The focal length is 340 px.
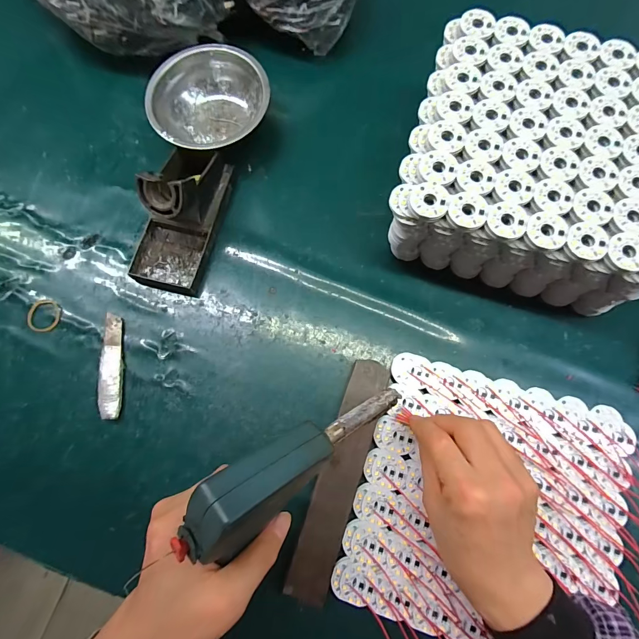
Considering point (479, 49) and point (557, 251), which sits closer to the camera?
point (557, 251)

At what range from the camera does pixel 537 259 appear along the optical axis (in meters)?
0.297

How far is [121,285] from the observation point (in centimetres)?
34.9

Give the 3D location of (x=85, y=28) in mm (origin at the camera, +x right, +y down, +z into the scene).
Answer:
(-256, -314, 386)

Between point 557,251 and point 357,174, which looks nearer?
point 557,251

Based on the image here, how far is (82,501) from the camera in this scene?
0.294 meters

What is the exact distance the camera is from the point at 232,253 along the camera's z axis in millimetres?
358

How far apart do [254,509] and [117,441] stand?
20.9cm

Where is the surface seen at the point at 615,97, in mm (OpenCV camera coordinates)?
(248, -185, 303)

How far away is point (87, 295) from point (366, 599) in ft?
1.264

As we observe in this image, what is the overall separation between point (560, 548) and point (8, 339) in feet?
1.781

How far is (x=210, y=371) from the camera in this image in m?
0.325

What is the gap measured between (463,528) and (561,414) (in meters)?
0.167

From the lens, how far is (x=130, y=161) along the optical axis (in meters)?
0.394

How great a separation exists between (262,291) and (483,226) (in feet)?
0.680

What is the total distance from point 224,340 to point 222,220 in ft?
0.423

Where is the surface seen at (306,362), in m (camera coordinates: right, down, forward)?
(-0.014, 0.043, 0.330)

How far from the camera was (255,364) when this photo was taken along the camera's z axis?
326 millimetres

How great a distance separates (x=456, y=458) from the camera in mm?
228

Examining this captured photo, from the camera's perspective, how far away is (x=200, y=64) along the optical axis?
15.37 inches
